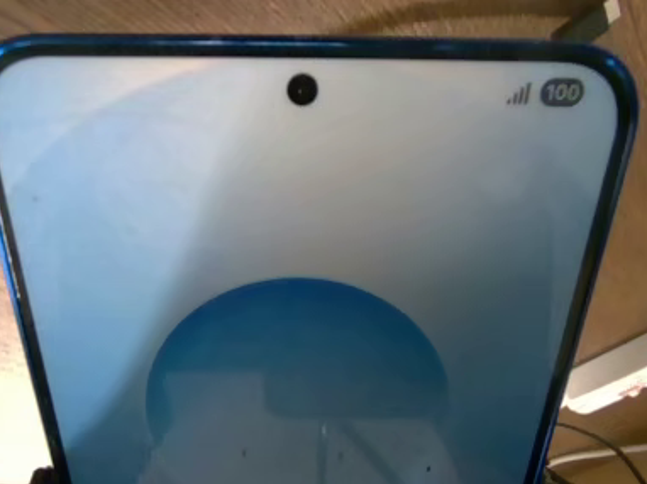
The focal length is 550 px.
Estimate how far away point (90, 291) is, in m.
0.070
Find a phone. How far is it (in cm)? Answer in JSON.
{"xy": [304, 212], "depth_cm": 6.6}
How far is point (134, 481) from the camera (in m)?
0.082
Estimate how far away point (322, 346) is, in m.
0.073
